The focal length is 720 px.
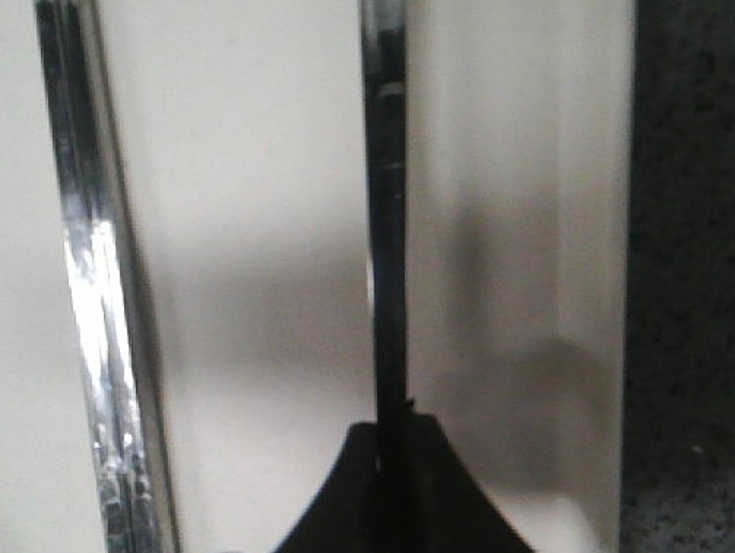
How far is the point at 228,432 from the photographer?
5.53 inches

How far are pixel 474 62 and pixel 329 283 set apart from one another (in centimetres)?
4.5

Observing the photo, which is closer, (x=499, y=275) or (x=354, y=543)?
(x=354, y=543)

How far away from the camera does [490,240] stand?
123 mm

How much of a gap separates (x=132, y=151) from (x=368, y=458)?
7.0 cm

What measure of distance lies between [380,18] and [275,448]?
0.265 ft

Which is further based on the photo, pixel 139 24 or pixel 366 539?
pixel 139 24

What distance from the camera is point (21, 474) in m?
0.15

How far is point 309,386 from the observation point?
5.35 inches

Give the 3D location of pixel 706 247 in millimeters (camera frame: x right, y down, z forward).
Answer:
(57, -5, 121)

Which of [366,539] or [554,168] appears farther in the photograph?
[554,168]

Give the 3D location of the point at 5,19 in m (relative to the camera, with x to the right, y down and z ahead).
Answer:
(-0.062, -0.044, 0.126)

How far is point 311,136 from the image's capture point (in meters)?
0.12

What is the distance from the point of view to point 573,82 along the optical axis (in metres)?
0.11

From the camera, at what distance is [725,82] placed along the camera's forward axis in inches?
4.49

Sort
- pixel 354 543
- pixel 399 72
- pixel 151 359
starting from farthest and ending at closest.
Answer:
pixel 151 359 > pixel 399 72 > pixel 354 543

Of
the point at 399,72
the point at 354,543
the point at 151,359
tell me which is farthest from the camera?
the point at 151,359

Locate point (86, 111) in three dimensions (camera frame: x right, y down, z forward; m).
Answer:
(-0.049, -0.029, 0.127)

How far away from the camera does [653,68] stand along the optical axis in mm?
115

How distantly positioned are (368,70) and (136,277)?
0.06 m

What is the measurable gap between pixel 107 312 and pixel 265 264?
32mm

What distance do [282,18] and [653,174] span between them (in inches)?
2.62

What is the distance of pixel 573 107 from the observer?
0.11 meters
